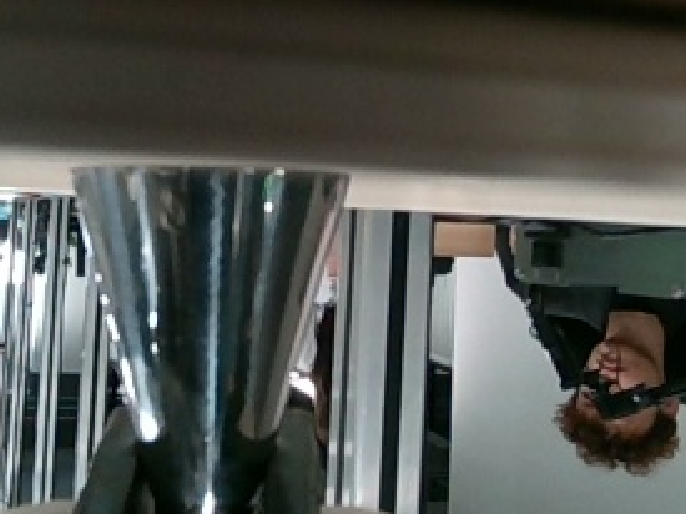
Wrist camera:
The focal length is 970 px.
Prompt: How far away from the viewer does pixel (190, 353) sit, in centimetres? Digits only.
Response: 12.5

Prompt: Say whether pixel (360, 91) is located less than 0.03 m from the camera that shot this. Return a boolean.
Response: False

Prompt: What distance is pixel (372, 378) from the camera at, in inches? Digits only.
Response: 21.0

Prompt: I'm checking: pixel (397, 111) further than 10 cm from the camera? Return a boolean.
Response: False

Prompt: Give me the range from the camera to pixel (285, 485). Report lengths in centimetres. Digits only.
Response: 13.8

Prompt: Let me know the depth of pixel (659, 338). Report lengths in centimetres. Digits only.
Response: 203.6

